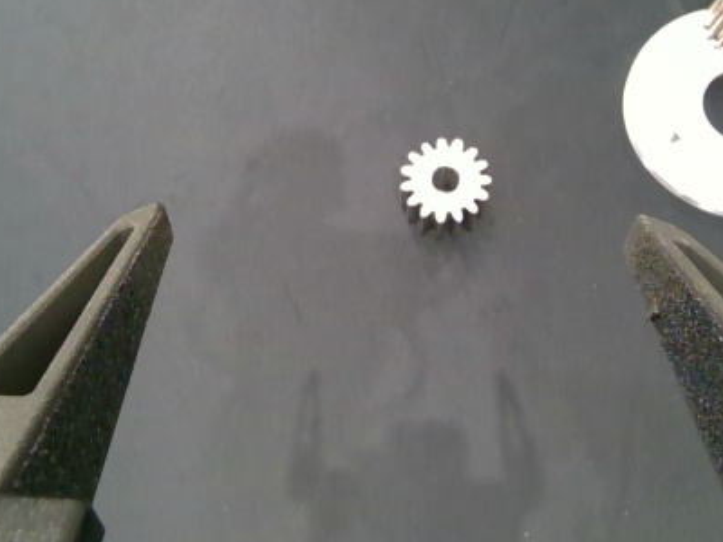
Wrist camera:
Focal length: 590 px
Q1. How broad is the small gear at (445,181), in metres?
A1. 0.051 metres

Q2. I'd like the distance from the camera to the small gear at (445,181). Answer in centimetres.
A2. 34.5 centimetres

